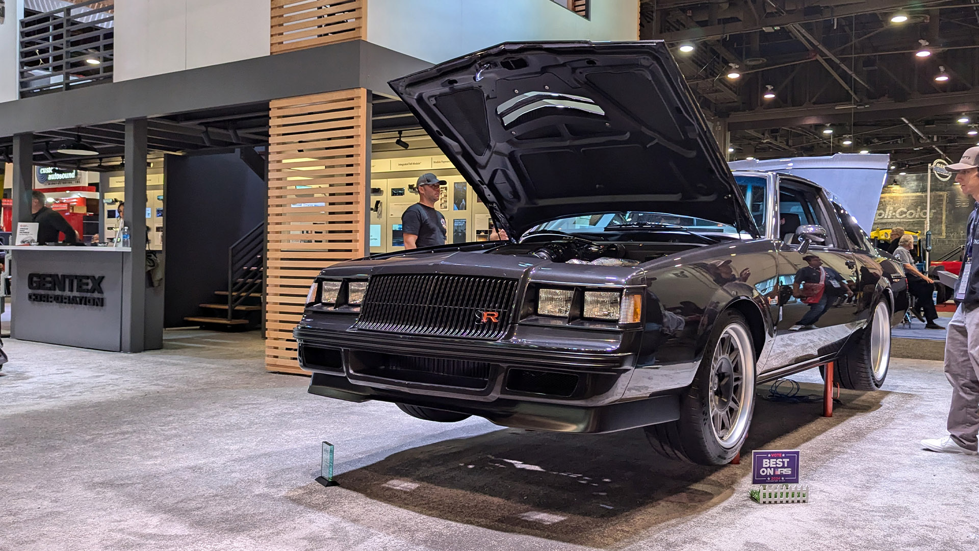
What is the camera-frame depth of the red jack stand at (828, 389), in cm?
509.4
